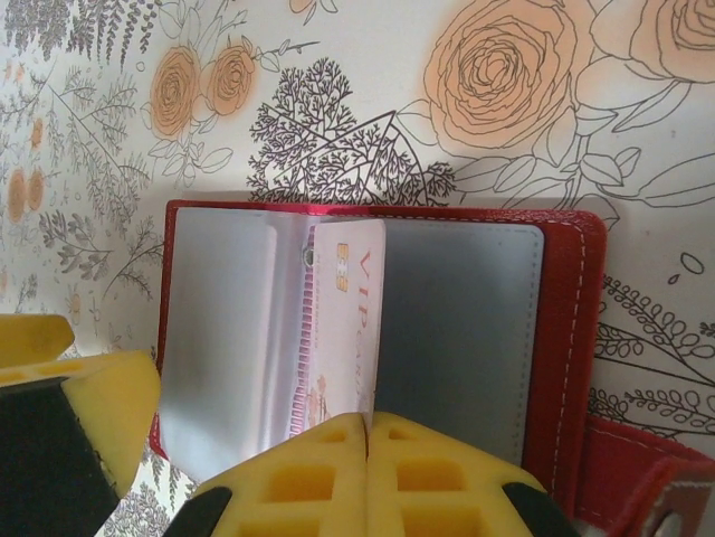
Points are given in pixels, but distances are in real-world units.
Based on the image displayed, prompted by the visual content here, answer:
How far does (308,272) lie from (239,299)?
0.027m

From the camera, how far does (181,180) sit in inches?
7.25

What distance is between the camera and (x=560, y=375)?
8.6cm

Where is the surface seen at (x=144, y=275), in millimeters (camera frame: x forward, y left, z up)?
(201, 100, -3)

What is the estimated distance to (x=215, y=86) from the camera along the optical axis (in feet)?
0.561

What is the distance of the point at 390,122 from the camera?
0.121 metres

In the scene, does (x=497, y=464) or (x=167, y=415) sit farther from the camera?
(x=167, y=415)

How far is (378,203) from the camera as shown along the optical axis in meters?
0.122

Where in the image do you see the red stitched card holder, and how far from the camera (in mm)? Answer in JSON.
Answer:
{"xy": [570, 336], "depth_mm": 85}

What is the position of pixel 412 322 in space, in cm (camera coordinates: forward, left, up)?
(10.4, -1.2, -1.3)

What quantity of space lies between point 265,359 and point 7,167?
1.102ft

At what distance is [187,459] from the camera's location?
0.160 metres

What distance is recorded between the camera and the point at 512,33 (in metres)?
0.101

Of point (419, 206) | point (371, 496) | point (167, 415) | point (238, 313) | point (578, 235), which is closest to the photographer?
point (371, 496)

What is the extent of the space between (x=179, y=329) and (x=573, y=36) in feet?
0.500

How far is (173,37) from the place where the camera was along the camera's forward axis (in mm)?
191

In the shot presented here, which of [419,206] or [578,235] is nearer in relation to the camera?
[578,235]

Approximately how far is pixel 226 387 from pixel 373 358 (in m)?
0.080
